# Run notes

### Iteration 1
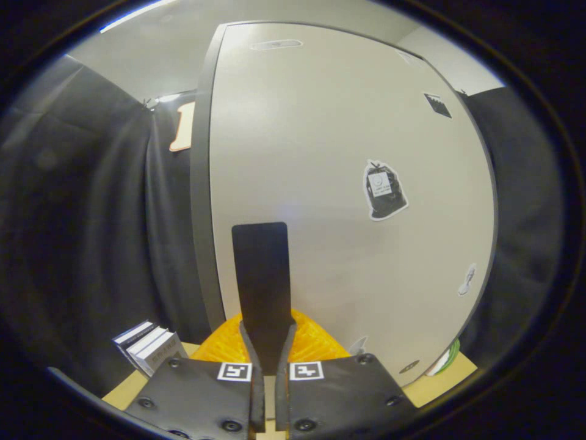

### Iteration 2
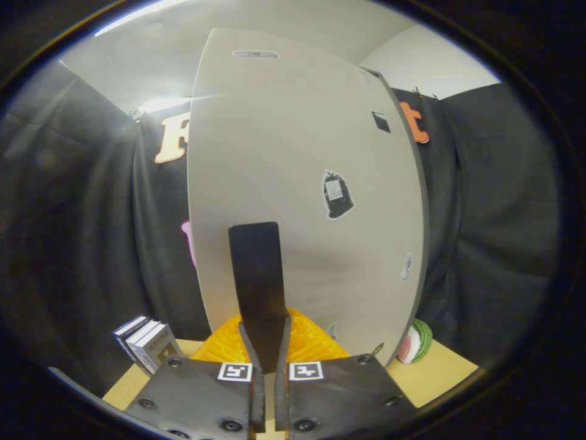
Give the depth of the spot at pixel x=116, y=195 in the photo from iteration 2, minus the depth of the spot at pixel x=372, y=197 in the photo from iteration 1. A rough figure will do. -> 50 cm
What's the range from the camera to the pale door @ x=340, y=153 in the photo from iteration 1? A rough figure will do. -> around 15 cm
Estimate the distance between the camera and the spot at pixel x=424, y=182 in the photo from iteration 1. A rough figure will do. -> around 16 cm
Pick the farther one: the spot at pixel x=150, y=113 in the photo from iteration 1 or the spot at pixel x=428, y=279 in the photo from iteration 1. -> the spot at pixel x=150, y=113 in the photo from iteration 1
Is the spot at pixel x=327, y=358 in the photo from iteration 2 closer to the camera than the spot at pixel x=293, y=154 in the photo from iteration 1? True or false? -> true
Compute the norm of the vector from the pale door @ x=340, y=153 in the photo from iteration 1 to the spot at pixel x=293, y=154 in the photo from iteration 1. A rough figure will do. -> around 4 cm
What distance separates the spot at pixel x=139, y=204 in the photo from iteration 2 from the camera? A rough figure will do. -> around 70 cm
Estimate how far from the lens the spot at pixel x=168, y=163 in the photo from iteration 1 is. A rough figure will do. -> around 74 cm
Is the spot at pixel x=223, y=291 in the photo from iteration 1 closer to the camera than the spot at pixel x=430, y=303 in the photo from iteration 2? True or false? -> true
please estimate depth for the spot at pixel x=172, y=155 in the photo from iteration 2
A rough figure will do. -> around 72 cm
